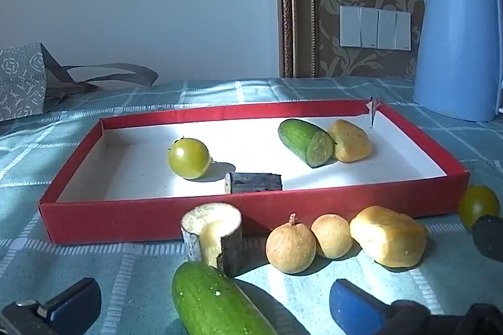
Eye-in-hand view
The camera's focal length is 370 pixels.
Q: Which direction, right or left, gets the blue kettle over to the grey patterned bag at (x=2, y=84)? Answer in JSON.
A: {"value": "left"}
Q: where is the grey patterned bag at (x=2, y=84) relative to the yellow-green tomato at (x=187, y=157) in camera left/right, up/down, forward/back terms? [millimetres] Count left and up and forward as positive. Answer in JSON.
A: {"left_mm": 327, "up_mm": 149, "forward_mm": 215}
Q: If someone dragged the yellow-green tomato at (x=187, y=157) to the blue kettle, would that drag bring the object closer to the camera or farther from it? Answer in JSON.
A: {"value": "farther"}
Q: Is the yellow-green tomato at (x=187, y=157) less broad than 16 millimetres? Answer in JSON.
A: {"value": false}
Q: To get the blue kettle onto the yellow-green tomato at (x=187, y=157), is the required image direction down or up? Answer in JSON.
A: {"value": "down"}
